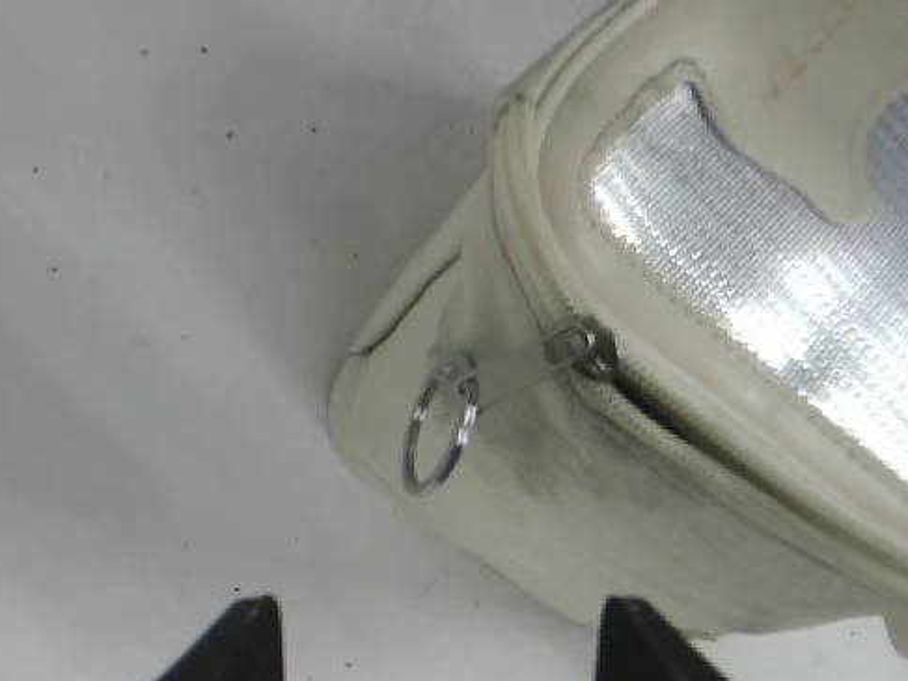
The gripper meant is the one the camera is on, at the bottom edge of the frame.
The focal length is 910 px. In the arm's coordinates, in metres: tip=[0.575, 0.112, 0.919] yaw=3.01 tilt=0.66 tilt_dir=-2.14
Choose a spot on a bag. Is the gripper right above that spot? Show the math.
Bag: pixel (703, 344)
Where the gripper would land: (259, 640)
Gap right in the image ≈ 0.062 m
Gap up in the image ≈ 0.058 m
Image right, in the arm's axes = (cos(yaw), sin(yaw)) = (cos(3.01), sin(3.01)) = (-0.991, 0.131)
Image up, in the arm's axes = (-sin(yaw), cos(yaw)) = (-0.131, -0.991)
Move = gap right × image right + gap up × image up = 0.062 × (-0.991, 0.131) + 0.058 × (-0.131, -0.991) = (-0.069, -0.049) m
Goal = tip + move = (0.575, 0.112) + (-0.069, -0.049) = (0.506, 0.063) m
Distance to move = √((-0.069)² + (-0.049)²) = 0.085 m
Lined up (within 0.02 m)? 0.085 ≥ 0.02, so no
